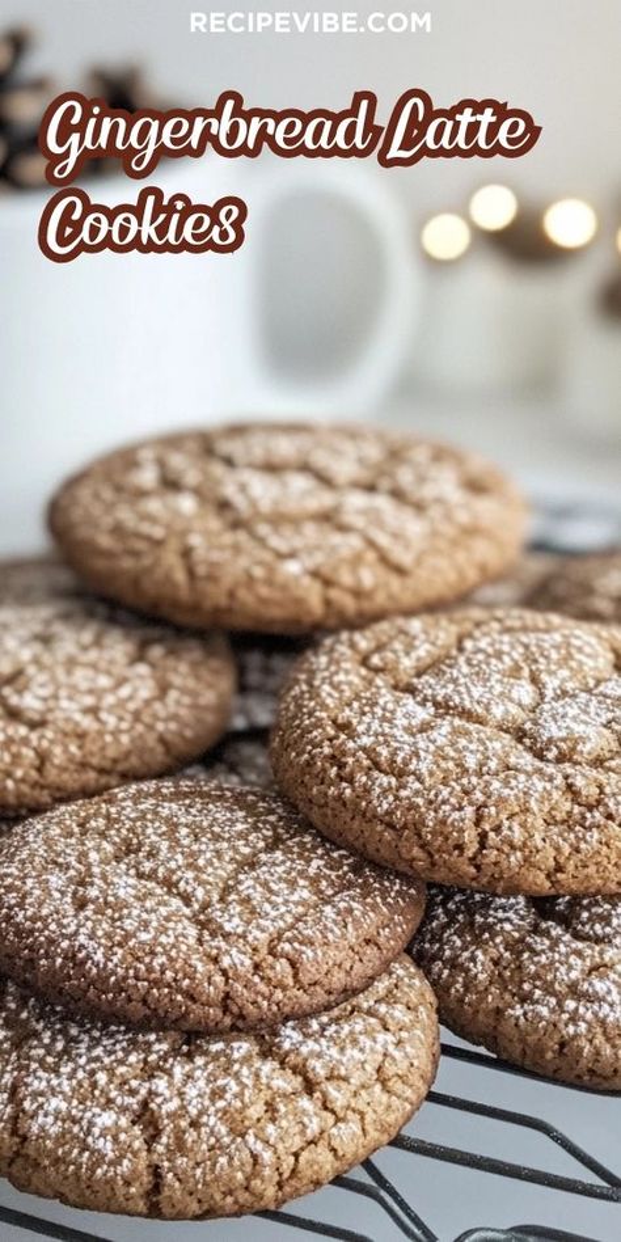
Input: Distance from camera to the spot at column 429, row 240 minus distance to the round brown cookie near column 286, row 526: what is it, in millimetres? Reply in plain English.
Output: 193 mm more distance.
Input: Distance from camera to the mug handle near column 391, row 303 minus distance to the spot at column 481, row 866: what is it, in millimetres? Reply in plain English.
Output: 159 mm more distance.
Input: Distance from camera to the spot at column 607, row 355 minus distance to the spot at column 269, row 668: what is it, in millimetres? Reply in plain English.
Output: 154 mm more distance.
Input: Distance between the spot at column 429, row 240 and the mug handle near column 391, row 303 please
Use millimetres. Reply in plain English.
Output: Roughly 101 mm.
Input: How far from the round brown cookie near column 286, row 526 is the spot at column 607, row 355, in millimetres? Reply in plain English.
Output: About 190 mm apart.
